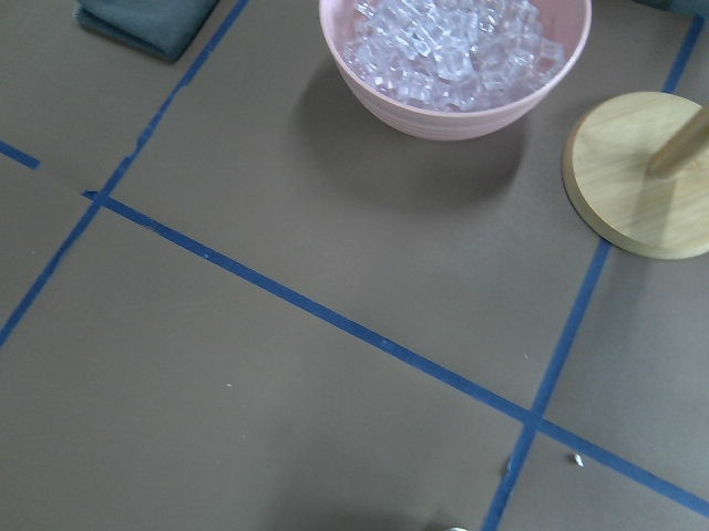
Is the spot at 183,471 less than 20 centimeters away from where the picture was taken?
no
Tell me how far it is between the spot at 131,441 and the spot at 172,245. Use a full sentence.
Measured point to point, the spot at 131,441 and the spot at 172,245 are 15.9 centimeters apart.
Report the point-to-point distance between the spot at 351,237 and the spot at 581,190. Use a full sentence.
The straight-line distance between the spot at 351,237 and the spot at 581,190 is 19.1 centimeters.
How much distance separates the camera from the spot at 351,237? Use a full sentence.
The distance between the lens and the spot at 351,237 is 42.9 centimeters.
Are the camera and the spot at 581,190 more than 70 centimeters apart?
no
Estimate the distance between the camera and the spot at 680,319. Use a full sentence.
Along the camera's viewing axis, the spot at 680,319 is 39.6 centimeters out.
